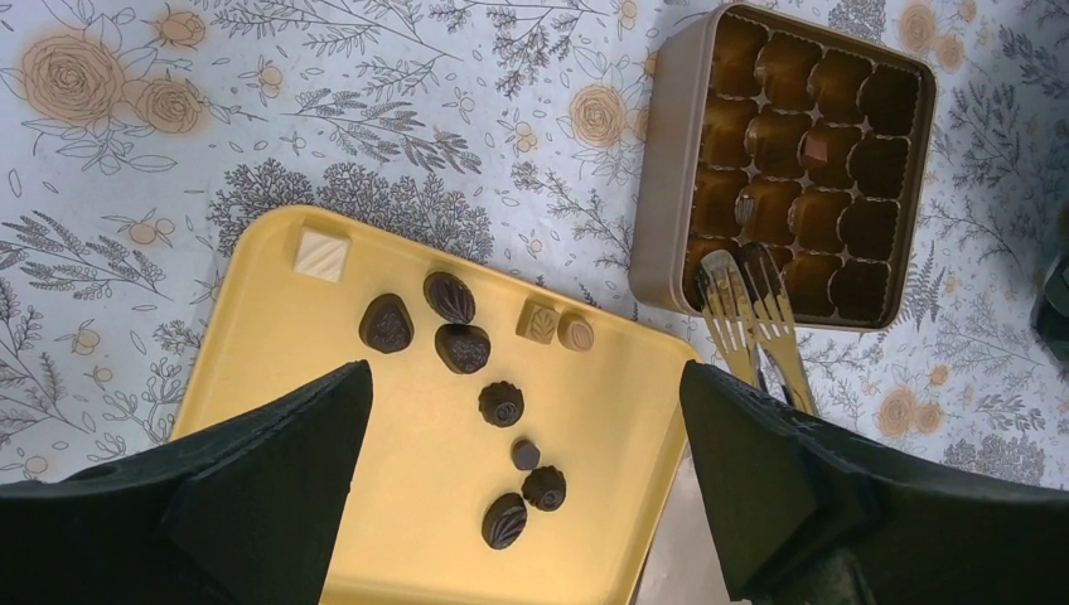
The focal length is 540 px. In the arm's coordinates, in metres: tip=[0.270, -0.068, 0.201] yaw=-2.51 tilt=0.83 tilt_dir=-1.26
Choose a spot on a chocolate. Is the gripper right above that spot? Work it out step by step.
Chocolate: at (387, 330)
Spot straight below the gripper: (431, 311)
Error right in the picture ~ -0.026 m
Error up in the picture ~ -0.009 m
Picture right, in the arm's axes = (cos(yaw), sin(yaw)) = (cos(-2.51), sin(-2.51)) = (-0.807, -0.590)
Picture up, in the arm's axes = (-sin(yaw), cos(yaw)) = (0.590, -0.807)
Move = error right * picture right + error up * picture up = -0.026 * (-0.807, -0.590) + (-0.009) * (0.590, -0.807) = (0.016, 0.023) m
Target = tip + move = (0.270, -0.068) + (0.016, 0.023) = (0.286, -0.045) m
Length of the move = sqrt(0.016**2 + 0.023**2) = 0.028 m
Lined up (within 0.02 m)? 0.028 >= 0.02, so no
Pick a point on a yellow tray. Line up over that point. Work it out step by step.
Yellow tray: at (603, 419)
Spot straight below the gripper: (431, 311)
Error right in the picture ~ 0.116 m
Error up in the picture ~ -0.079 m
Picture right, in the arm's axes = (cos(yaw), sin(yaw)) = (cos(-2.51), sin(-2.51)) = (-0.807, -0.590)
Picture up, in the arm's axes = (-sin(yaw), cos(yaw)) = (0.590, -0.807)
Move = error right * picture right + error up * picture up = 0.116 * (-0.807, -0.590) + (-0.079) * (0.590, -0.807) = (-0.140, -0.005) m
Target = tip + move = (0.270, -0.068) + (-0.140, -0.005) = (0.130, -0.073) m
Length of the move = sqrt((-0.140)**2 + (-0.005)**2) = 0.140 m
Lined up already (within 0.02 m)? 0.140 >= 0.02, so no
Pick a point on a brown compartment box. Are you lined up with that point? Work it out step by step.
Brown compartment box: at (830, 107)
Spot straight below the gripper: (431, 311)
Error right in the picture ~ 0.257 m
Error up in the picture ~ 0.131 m
Picture right, in the arm's axes = (cos(yaw), sin(yaw)) = (cos(-2.51), sin(-2.51)) = (-0.807, -0.590)
Picture up, in the arm's axes = (-sin(yaw), cos(yaw)) = (0.590, -0.807)
Move = error right * picture right + error up * picture up = 0.257 * (-0.807, -0.590) + 0.131 * (0.590, -0.807) = (-0.130, -0.257) m
Target = tip + move = (0.270, -0.068) + (-0.130, -0.257) = (0.140, -0.325) m
Length of the move = sqrt((-0.130)**2 + (-0.257)**2) = 0.288 m
Lined up (within 0.02 m)? 0.288 >= 0.02, so no
